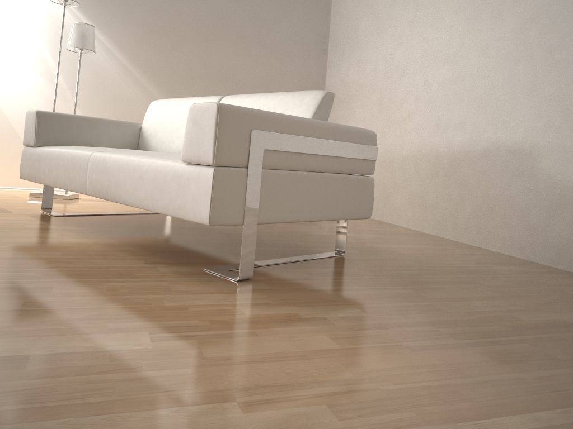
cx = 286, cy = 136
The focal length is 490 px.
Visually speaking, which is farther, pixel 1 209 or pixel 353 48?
pixel 353 48

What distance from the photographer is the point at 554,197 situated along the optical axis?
7.87 ft

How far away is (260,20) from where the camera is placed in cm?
480

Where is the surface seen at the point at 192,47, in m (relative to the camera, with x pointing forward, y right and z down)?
(4.56, -0.88, -0.82)

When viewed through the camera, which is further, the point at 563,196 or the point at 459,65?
the point at 459,65

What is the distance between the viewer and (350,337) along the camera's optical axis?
3.86 feet

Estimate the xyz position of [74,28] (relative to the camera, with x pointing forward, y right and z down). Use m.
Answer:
(3.61, -1.56, -0.79)

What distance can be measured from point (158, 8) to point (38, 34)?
1.02 metres

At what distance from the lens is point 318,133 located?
6.15 ft

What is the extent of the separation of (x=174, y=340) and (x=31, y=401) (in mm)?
336

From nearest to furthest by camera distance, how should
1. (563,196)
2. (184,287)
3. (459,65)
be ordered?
(184,287) → (563,196) → (459,65)

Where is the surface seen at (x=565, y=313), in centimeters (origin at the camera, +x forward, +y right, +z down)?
(154, 88, 56)

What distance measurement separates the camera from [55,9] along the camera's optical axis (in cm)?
415

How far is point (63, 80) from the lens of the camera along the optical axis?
4.17m

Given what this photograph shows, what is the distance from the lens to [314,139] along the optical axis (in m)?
1.85

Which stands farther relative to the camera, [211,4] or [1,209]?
[211,4]

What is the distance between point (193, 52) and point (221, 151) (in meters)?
3.20

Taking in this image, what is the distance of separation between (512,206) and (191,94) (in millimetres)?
2944

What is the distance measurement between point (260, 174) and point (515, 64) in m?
1.79

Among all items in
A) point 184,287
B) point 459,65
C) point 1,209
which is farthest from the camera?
point 459,65

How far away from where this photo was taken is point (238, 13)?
4.72m

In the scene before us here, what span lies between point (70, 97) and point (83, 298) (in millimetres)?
3249

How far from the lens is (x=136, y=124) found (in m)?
3.08
